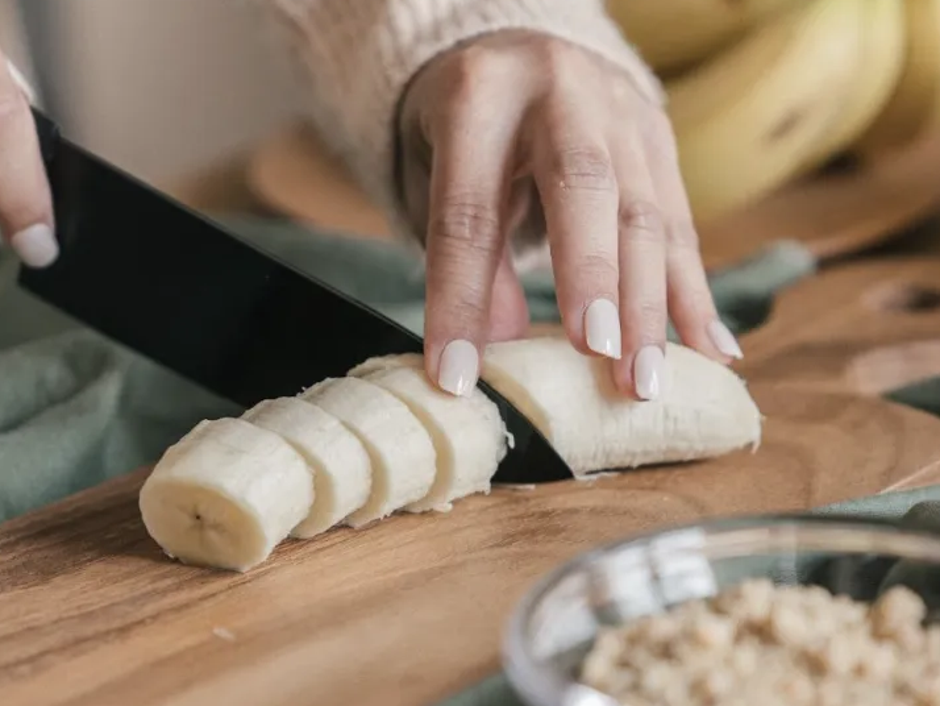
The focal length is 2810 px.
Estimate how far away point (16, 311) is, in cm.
78.2
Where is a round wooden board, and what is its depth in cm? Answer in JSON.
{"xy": [728, 239], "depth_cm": 84.9}
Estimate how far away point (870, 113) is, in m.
0.87
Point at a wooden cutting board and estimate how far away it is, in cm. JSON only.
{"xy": [283, 640], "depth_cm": 58.4}
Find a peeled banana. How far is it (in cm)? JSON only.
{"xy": [423, 445], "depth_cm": 63.0}
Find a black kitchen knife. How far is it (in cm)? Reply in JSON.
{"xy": [215, 300], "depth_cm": 67.1}
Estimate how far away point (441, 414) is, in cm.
63.3
